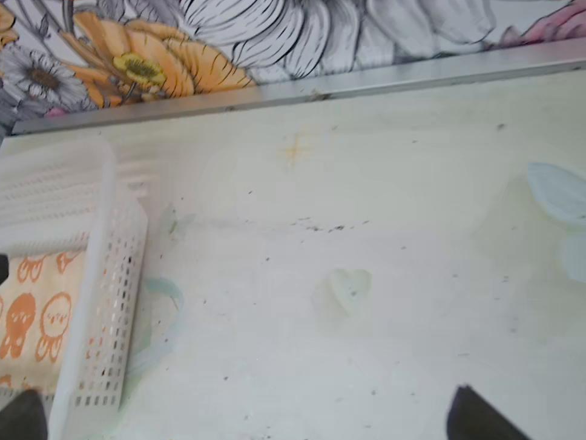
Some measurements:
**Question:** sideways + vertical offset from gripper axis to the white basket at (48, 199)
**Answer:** Left 22.1 cm / down 14.2 cm.

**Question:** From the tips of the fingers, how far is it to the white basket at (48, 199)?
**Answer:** Roughly 43.6 cm.

